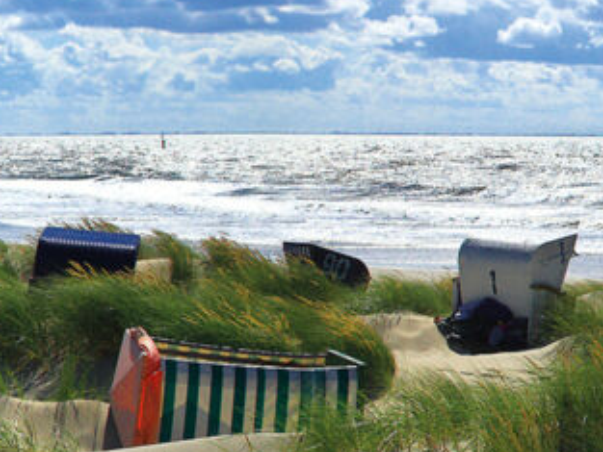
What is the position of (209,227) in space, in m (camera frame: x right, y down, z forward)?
(-2.55, 0.06, 34.31)

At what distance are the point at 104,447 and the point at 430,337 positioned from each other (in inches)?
163

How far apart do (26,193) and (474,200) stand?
1967cm

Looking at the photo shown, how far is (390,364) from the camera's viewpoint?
8.21m

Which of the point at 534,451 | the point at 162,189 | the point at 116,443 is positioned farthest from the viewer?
the point at 162,189

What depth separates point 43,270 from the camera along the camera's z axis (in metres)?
11.2

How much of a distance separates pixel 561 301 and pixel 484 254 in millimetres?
800

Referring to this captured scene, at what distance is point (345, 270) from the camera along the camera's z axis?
13.6 m

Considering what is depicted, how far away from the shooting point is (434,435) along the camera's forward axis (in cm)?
561

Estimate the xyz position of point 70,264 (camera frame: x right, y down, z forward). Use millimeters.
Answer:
(-2059, 346, 11071)

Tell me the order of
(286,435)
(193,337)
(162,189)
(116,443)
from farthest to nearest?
(162,189), (193,337), (116,443), (286,435)

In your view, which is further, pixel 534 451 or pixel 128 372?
pixel 128 372

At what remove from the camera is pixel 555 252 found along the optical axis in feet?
35.8

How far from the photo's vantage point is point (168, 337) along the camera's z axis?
869cm

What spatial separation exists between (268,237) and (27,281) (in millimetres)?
19769

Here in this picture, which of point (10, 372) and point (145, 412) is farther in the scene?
point (10, 372)

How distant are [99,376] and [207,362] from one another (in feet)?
7.27

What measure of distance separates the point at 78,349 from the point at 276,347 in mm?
1631

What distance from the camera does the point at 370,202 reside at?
45015 mm

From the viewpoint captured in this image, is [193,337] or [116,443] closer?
[116,443]

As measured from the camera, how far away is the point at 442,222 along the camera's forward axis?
36.4 metres

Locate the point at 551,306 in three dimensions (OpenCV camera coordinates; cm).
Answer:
(220, 71, 1094)

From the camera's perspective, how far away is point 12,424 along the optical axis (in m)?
7.18
